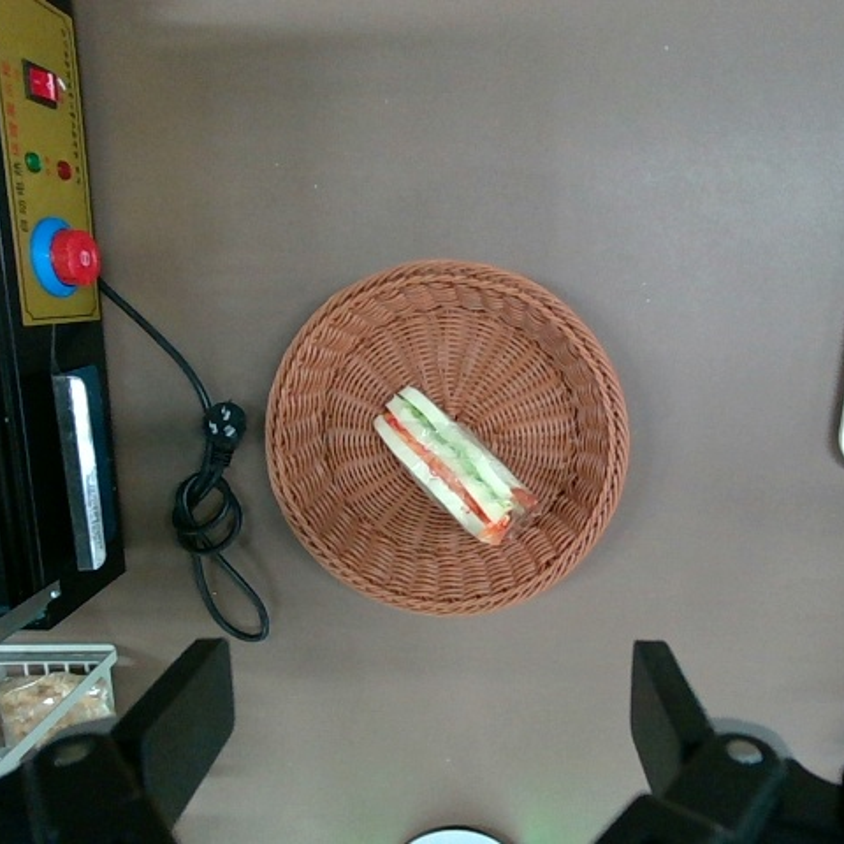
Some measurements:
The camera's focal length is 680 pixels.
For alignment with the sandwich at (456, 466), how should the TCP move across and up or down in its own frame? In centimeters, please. Left: 1.0 centimetres, down: 3.2 centimetres.
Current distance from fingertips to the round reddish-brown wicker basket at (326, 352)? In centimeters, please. 42.9 centimetres.
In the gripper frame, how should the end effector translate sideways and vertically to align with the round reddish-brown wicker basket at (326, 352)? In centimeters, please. Left: 11.8 centimetres, up: 5.0 centimetres.
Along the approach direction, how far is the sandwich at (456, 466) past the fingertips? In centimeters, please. 34.8 centimetres.
